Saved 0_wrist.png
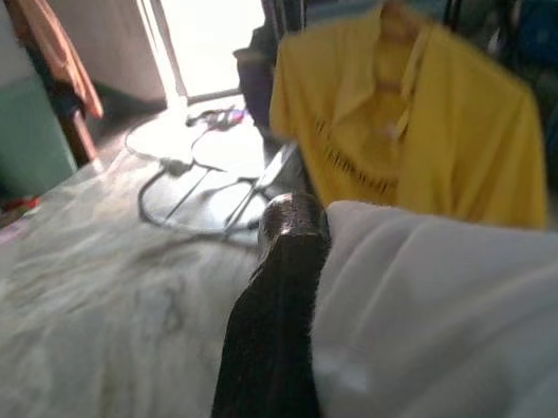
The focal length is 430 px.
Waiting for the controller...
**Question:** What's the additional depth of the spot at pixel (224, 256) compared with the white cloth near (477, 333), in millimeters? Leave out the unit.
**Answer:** 1310

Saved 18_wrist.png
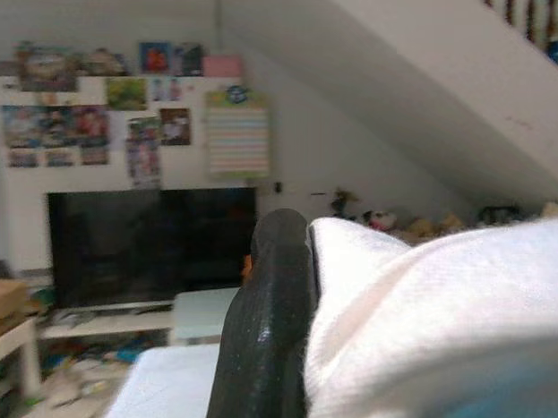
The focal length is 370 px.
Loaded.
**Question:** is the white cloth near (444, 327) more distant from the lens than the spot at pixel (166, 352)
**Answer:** no

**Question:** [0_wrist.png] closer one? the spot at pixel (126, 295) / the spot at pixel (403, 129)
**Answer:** spot at pixel (403, 129)

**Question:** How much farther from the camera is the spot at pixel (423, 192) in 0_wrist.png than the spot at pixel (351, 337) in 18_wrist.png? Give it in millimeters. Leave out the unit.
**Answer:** 505

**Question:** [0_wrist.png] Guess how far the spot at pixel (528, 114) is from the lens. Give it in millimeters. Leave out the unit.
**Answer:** 496

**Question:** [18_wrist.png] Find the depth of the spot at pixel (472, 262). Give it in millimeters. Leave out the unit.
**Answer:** 61

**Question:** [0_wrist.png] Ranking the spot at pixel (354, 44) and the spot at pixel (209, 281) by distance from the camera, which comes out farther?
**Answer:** spot at pixel (209, 281)

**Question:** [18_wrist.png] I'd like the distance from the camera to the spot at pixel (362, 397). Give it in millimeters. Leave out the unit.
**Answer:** 62

